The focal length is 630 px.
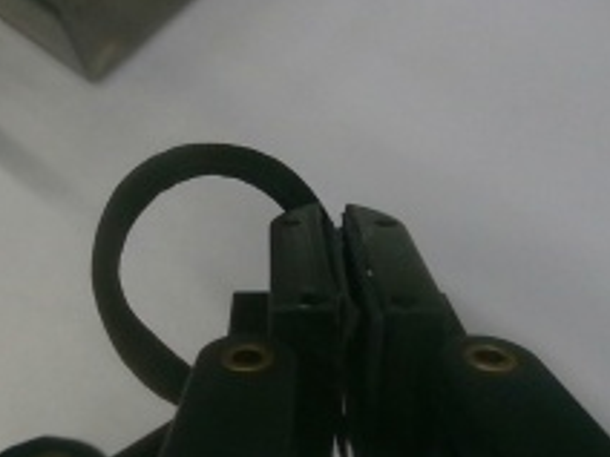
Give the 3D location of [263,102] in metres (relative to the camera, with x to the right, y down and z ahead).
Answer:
(-0.016, -0.048, 0.235)

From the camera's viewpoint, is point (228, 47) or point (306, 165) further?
point (228, 47)

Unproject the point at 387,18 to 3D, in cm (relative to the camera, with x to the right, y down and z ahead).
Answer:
(3.3, -8.4, 25.3)

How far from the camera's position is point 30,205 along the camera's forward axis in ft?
0.711

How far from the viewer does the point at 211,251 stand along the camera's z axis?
0.210m

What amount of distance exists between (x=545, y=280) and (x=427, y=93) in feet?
0.264

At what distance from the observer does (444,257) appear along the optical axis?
0.688 feet

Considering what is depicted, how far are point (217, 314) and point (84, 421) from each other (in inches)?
2.02

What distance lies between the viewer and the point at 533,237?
213mm

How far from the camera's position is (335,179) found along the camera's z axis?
0.222m

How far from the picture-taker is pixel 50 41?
233 mm

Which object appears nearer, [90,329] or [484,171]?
[90,329]

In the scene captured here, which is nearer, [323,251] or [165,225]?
[323,251]

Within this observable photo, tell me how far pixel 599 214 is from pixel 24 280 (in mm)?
195

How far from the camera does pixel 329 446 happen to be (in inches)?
3.31

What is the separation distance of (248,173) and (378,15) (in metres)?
0.138

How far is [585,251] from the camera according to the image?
0.211m
